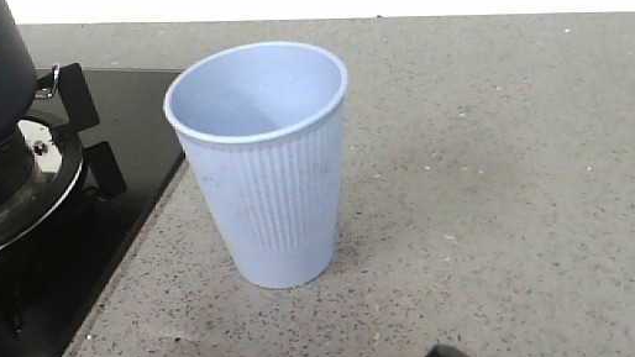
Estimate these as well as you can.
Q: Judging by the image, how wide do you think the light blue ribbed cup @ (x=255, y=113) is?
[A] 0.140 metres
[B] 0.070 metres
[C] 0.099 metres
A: B
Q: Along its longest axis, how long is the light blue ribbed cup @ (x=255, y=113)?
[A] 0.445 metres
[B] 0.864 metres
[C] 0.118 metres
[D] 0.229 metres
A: C
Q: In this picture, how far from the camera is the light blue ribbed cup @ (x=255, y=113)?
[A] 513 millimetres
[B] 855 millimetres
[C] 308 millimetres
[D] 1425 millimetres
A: C
